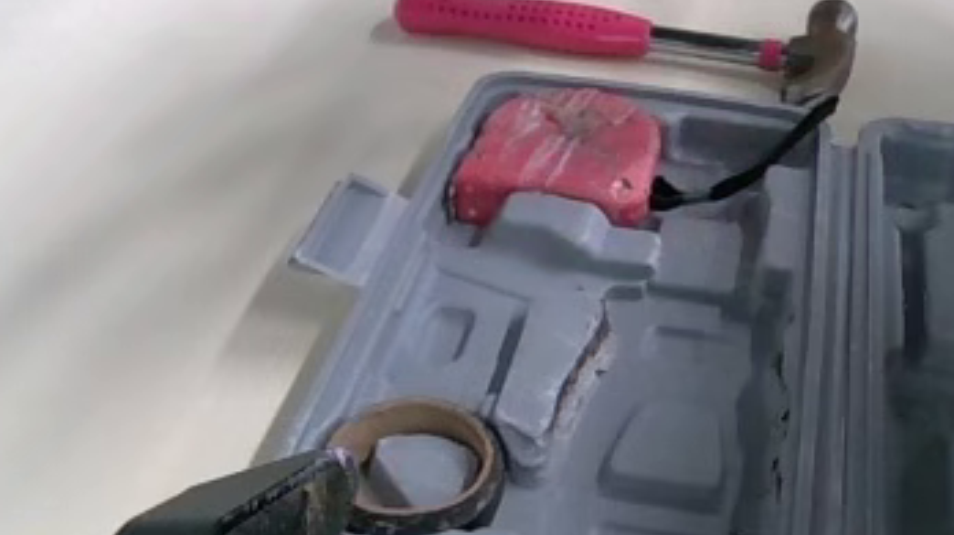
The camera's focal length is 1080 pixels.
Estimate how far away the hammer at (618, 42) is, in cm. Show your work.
Physical span: about 17.1 cm
Edges: (414, 34), (855, 52)
Span in pixels = sqrt((855 - 414)^2 + (52 - 34)^2) = 441 px
Depth = focal length * physical span / span in pixels = 1080 * 17.1 / 441 = 41.9 cm
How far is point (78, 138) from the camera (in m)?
0.375
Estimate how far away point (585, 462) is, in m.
0.266
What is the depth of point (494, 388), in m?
0.275
